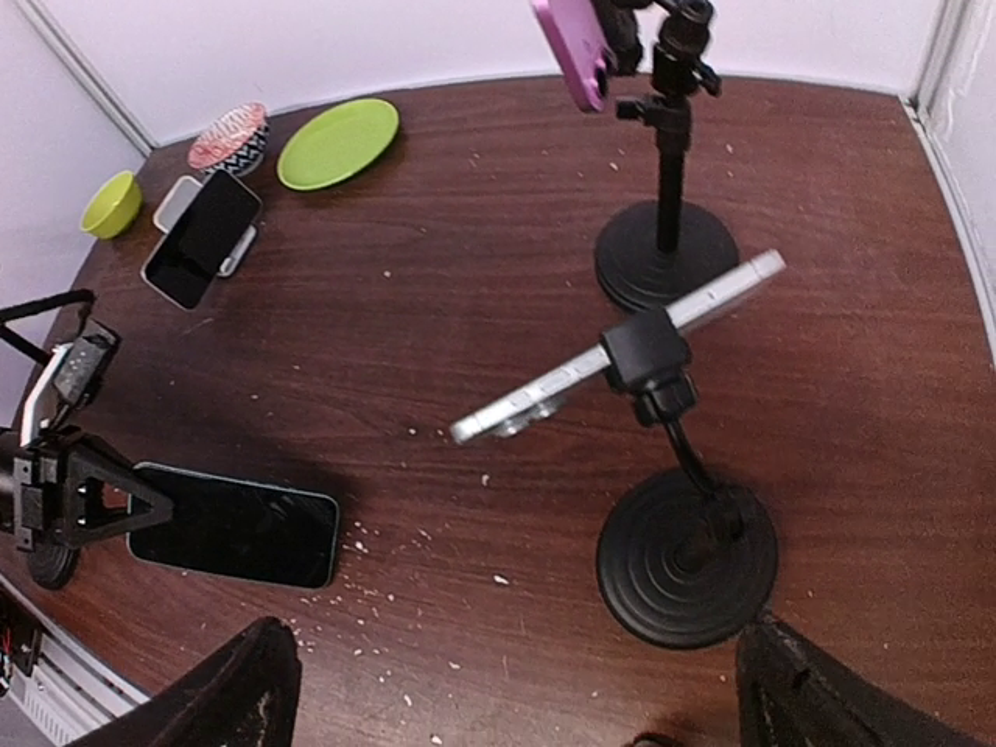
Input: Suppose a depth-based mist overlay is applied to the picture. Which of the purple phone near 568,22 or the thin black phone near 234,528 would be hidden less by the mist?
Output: The purple phone.
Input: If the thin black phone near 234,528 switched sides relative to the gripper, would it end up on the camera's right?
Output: Yes.
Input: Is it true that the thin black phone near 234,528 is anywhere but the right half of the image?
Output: Yes.
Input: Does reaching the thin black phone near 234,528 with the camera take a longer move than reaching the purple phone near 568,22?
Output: Yes.
